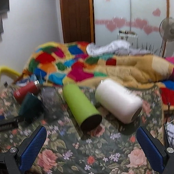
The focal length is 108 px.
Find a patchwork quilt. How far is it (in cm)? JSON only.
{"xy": [93, 65], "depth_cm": 76.7}
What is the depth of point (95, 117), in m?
0.264
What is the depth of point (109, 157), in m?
0.230
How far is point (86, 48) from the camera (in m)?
1.026
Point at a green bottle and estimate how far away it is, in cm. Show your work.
Location: (81, 107)
Opposite edges: (71, 111), (90, 100)
Size in the image = sqrt((90 - 71)^2 + (111 - 100)^2) = 22 px
Physical size: about 6.2 cm
Distance = focal length * physical size / size in the image = 108 * 6.2 / 22 = 30.4 cm
